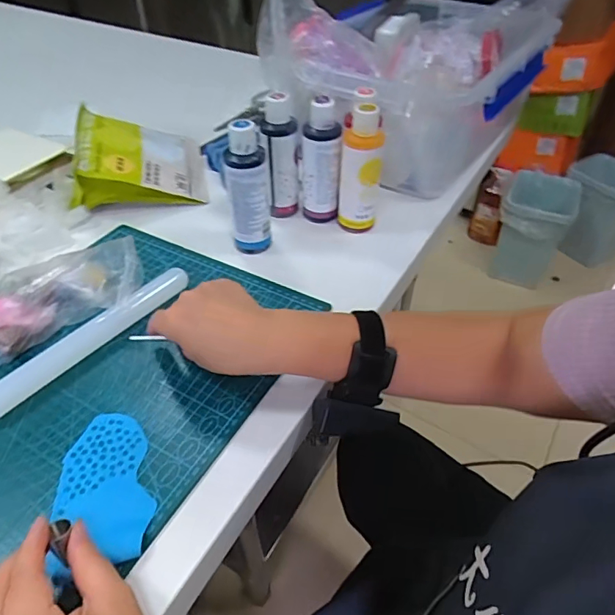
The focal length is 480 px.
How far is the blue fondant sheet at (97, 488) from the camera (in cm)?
35.6
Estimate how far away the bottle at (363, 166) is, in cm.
55.6
